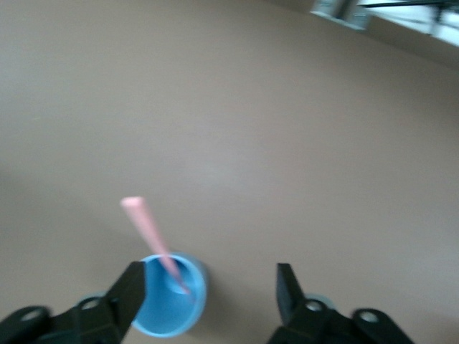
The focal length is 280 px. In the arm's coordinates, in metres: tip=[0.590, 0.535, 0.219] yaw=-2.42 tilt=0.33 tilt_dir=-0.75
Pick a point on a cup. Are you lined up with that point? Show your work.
Cup: pixel (168, 304)
Going straight down, the gripper lands at: (228, 250)
Offset right in the image ≈ -0.070 m
Offset up in the image ≈ -0.060 m
Image right, in the arm's axes = (cos(yaw), sin(yaw)) = (cos(-2.42), sin(-2.42)) = (-0.751, -0.661)
Image up, in the arm's axes = (-sin(yaw), cos(yaw)) = (0.661, -0.751)
Move = offset right × image right + offset up × image up = -0.070 × (-0.751, -0.661) + (-0.060) × (0.661, -0.751) = (0.013, 0.091) m
Goal = tip + move = (0.590, 0.535) + (0.013, 0.091) = (0.603, 0.626) m
Distance to move = √(0.013² + 0.091²) = 0.092 m
Lined up (within 0.02 m)? 0.092 ≥ 0.02, so no
